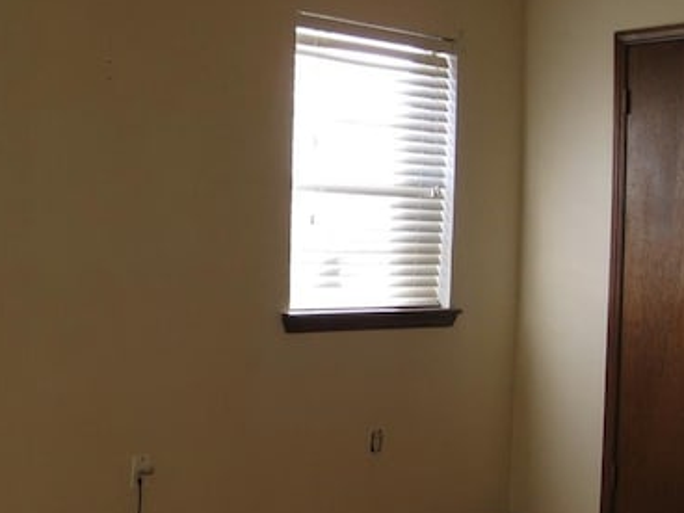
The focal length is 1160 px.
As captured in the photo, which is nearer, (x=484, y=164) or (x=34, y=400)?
(x=34, y=400)

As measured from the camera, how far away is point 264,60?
4194mm

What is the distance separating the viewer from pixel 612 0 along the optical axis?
4900 millimetres

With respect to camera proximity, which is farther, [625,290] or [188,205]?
[625,290]

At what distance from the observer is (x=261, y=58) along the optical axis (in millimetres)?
4186

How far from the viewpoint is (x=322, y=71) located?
14.5 feet

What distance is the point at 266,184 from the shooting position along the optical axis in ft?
13.8

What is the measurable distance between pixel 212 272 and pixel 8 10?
1121mm

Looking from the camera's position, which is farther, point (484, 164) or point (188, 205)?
point (484, 164)

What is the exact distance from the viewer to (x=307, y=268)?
4.39m

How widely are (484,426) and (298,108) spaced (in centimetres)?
168

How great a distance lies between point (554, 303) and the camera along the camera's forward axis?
5082 mm

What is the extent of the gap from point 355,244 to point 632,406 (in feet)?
4.37

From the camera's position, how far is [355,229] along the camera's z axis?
4571 mm

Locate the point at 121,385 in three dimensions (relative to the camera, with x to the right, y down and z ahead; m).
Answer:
(-0.73, 0.43, 3.78)

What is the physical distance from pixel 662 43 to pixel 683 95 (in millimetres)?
237

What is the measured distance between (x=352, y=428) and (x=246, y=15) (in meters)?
1.62

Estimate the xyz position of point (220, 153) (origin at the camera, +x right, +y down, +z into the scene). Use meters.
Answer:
(-0.43, -0.36, 4.06)

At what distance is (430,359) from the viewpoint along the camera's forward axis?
4844 millimetres

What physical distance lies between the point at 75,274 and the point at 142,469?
707mm

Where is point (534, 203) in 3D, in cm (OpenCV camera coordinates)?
(83, -23, 516)
